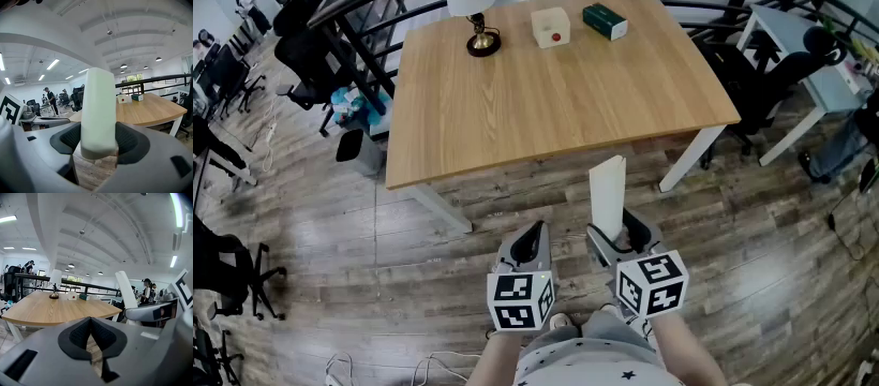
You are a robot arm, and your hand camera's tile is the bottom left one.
the spot at x=90, y=282 depth: 21.2 ft
closest between the spot at x=112, y=249 and the block seen at x=72, y=296: The block seen at x=72, y=296
the spot at x=113, y=306 distance from viewpoint: 2.9 ft
the spot at x=70, y=241 depth estimate: 9.2 ft
farther from lens, the spot at x=107, y=246 or the spot at x=105, y=268: The spot at x=105, y=268
distance from camera to the spot at x=123, y=274: 0.5 ft
line length the spot at x=70, y=241 to the spot at x=113, y=306: 14.2 ft
